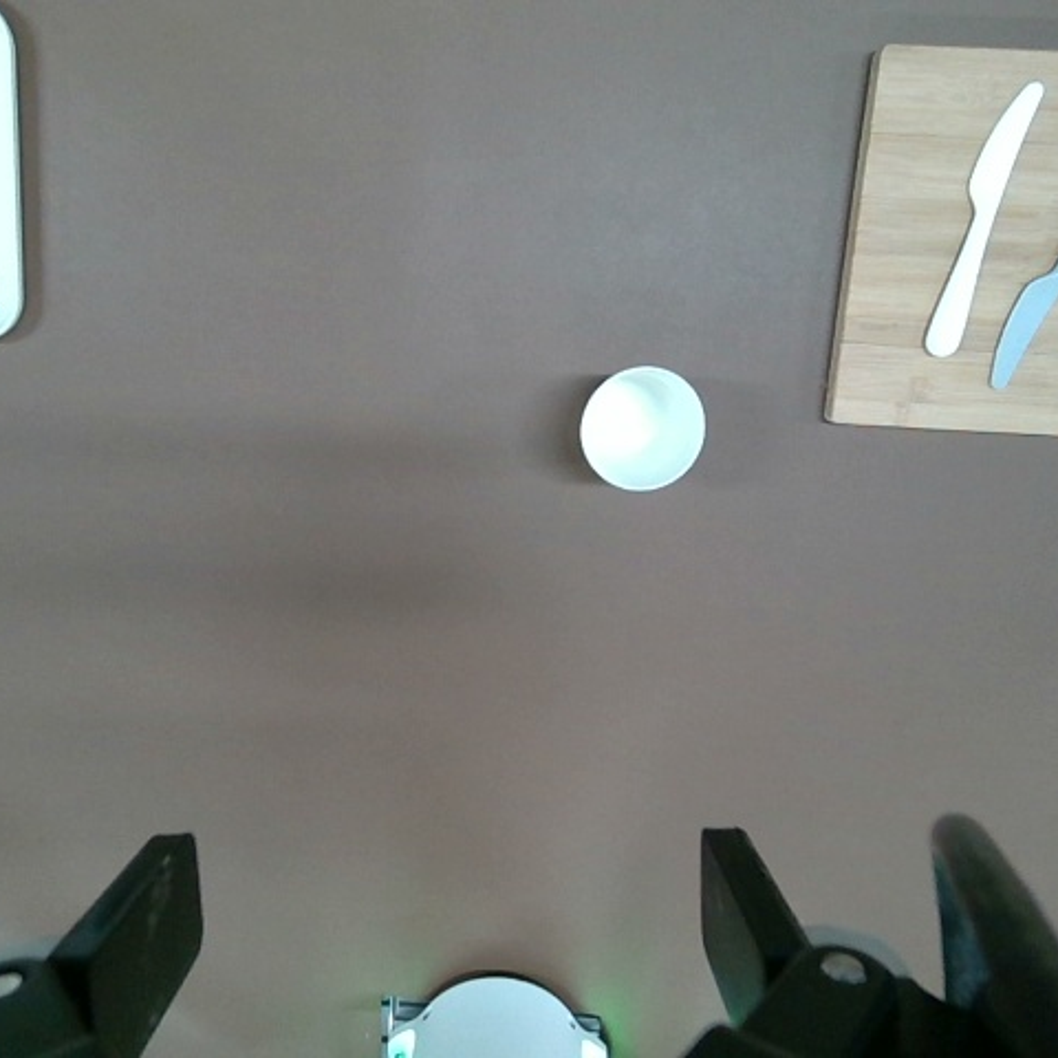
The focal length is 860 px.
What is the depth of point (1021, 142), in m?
0.541
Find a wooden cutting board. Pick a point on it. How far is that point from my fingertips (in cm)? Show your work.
Where the fingertips would meet: at (449, 843), depth ~ 16.4 cm
Wooden cutting board: at (1032, 241), depth ~ 55.6 cm
Forward = object depth - fingertip depth = 55.6 - 16.4 = 39.2 cm
Right of the fingertips ~ 35.8 cm
Down from the fingertips ~ -25.1 cm
Straight-line distance = sqrt(forward**2 + right**2 + down**2) = sqrt(39.2**2 + 35.8**2 + (-25.1)**2) = 58.7 cm
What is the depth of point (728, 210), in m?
0.570
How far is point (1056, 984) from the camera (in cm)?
9.7
